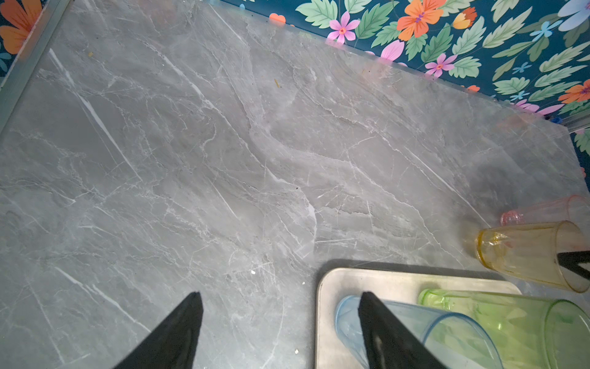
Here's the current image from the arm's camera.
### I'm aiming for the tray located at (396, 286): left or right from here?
right

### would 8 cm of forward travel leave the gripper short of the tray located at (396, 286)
yes

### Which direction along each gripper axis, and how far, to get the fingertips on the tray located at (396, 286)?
right 17.3 cm, then down 17.7 cm, then forward 15.1 cm

